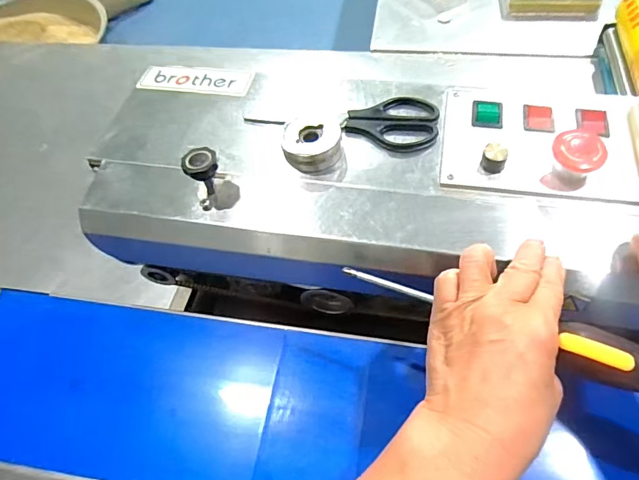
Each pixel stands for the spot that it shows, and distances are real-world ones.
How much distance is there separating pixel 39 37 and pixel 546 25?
78.94 inches

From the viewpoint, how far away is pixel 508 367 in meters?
0.230

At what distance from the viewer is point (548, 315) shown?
242mm

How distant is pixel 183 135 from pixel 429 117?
0.692 feet

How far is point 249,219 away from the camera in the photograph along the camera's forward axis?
13.77 inches

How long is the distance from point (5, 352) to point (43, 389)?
0.049 m

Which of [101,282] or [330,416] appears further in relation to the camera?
[101,282]

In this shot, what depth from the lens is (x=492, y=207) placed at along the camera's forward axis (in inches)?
12.82

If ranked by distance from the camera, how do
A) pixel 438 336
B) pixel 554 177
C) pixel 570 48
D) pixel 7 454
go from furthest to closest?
pixel 570 48, pixel 7 454, pixel 554 177, pixel 438 336

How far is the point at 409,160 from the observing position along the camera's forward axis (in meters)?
0.361

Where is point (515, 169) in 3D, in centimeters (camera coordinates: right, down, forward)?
(15.1, -5.4, 33.8)

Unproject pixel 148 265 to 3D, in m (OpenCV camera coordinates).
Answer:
(-0.148, 0.022, 0.422)

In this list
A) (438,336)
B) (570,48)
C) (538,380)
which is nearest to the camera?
(538,380)

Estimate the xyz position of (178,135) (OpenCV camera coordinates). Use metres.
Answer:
(-0.119, -0.091, 0.406)

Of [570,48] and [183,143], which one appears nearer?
[183,143]

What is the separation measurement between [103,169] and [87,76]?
577 mm

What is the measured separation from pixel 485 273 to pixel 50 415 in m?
0.383

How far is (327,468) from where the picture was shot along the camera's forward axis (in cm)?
34.8

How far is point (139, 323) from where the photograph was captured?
442mm

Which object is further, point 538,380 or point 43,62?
point 43,62

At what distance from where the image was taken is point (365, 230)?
13.02 inches

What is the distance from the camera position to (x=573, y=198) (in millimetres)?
321

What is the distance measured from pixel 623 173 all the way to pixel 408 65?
0.581 metres
